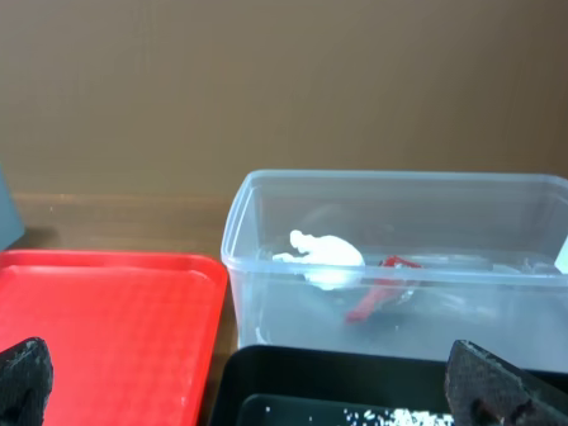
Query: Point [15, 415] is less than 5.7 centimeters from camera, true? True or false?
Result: false
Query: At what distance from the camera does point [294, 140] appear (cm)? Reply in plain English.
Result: Point [294, 140] has a depth from the camera of 59.4 centimeters.
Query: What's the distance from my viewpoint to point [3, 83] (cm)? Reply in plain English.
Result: The camera sees point [3, 83] at a depth of 57.1 centimeters.
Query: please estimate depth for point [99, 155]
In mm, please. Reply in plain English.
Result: Point [99, 155] has a depth from the camera of 615 millimeters.
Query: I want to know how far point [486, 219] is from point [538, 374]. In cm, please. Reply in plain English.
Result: The actual distance between point [486, 219] and point [538, 374] is close to 18.6 centimeters.
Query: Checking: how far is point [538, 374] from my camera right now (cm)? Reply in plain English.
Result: The z-distance from the camera to point [538, 374] is 28.6 centimeters.
